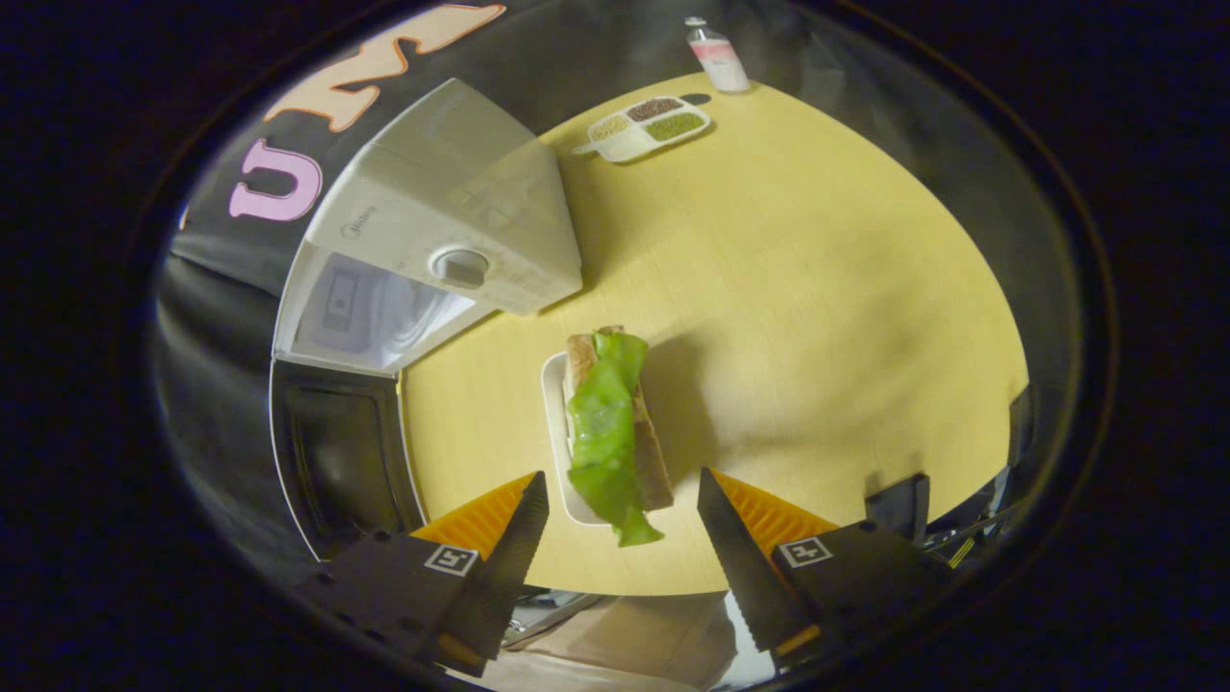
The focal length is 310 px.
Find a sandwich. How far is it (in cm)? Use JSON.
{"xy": [617, 474], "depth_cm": 12.9}
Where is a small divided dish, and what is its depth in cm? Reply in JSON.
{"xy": [621, 128], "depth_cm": 31.7}
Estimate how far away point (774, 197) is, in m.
0.229
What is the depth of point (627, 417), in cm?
14.5
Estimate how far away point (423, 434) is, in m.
0.417
